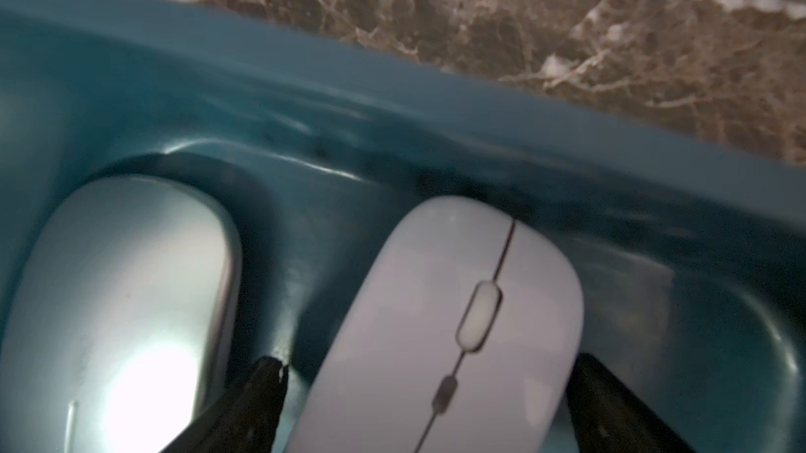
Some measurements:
how far to the silver mouse at <117, 326> from the fingertips
Report lengths in centimetres. No need to be exact.
Answer:
8 cm.
What's the spacing between the jaw tips and the white mouse at <443, 340>, in centimetres? No need to be exact.
Answer:
3 cm.
